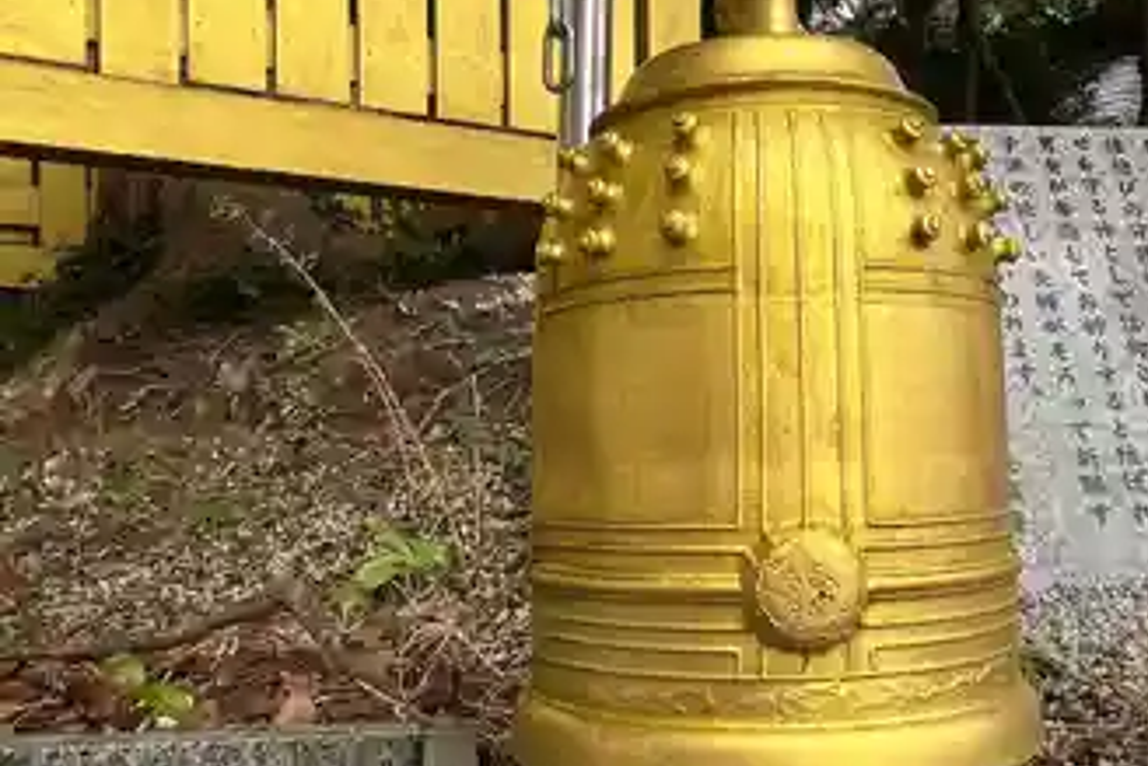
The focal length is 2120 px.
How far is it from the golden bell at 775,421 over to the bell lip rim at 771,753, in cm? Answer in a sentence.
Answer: The distance of the golden bell at 775,421 from the bell lip rim at 771,753 is about 18.6 centimetres.
